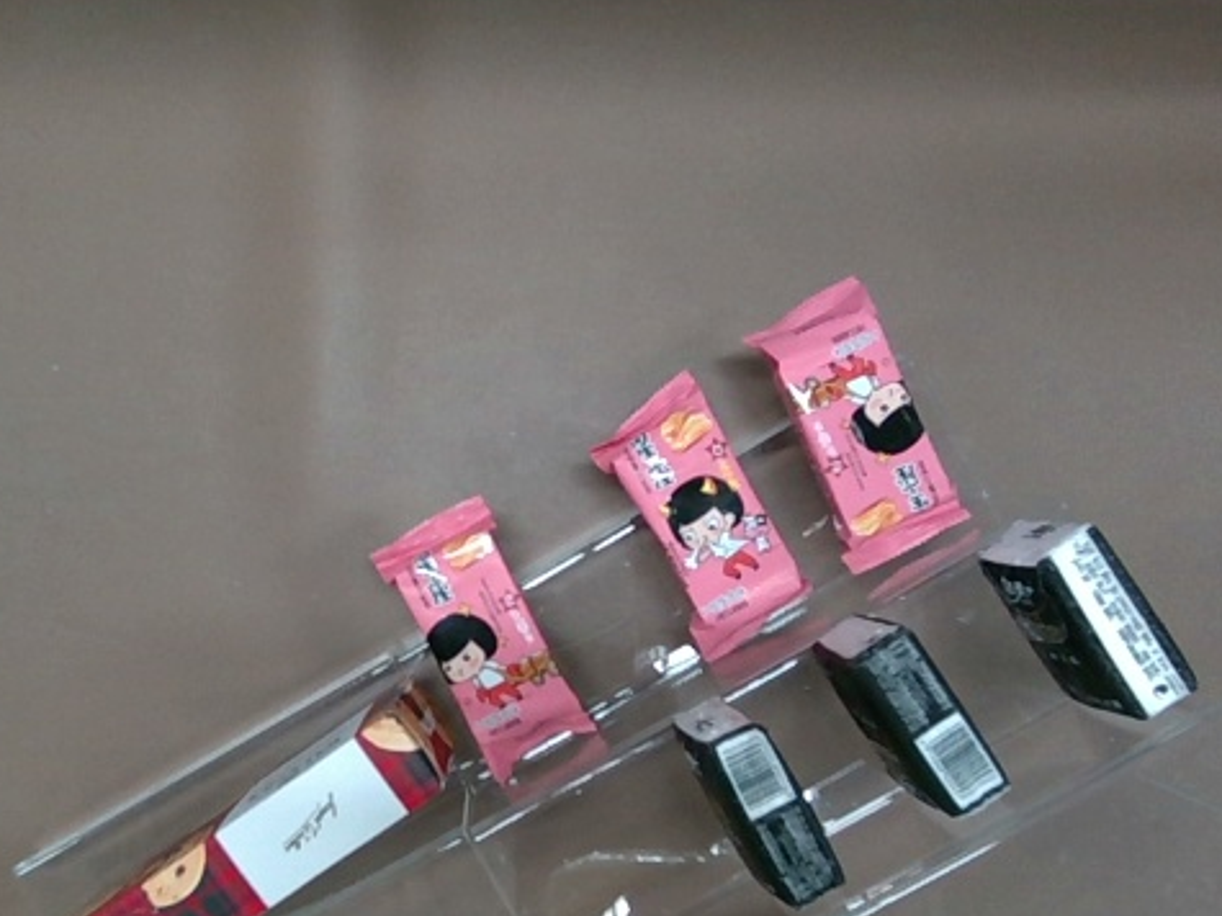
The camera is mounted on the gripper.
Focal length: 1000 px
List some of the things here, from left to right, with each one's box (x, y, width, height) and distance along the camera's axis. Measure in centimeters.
1. pink snack packet: [370, 497, 224, 285], 44.9 cm
2. pink snack packet: [592, 371, 218, 288], 43.9 cm
3. small black box: [674, 700, 170, 206], 37.3 cm
4. pink snack packet: [746, 278, 224, 296], 43.6 cm
5. small black box: [813, 615, 195, 201], 36.7 cm
6. small black box: [980, 520, 216, 200], 36.1 cm

